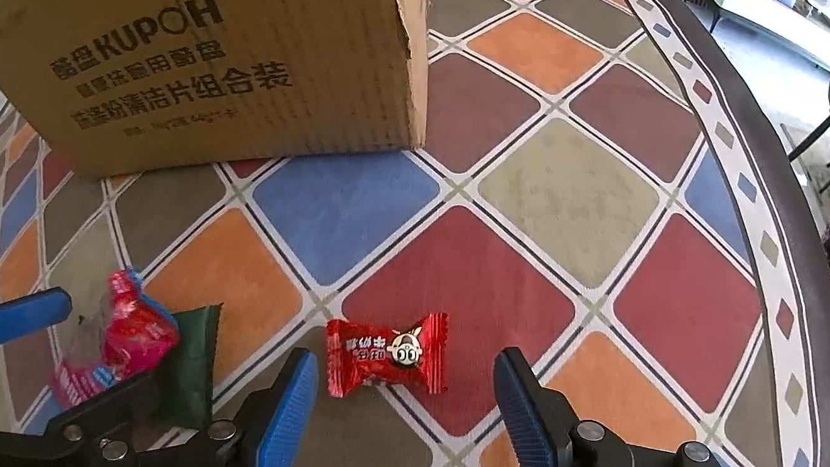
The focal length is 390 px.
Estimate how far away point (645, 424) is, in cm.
11.1
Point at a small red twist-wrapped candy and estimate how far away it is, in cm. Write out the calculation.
Pixel: (360, 352)
Opposite edges: (327, 356), (443, 353)
Size in the image = √((443 - 327)² + (356 - 353)²) = 116 px
Physical size ≈ 3.8 cm
Distance = focal length · physical size / size in the image = 390 · 3.8 / 116 = 12.8 cm
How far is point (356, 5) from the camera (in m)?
0.100
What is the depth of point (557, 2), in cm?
22.5
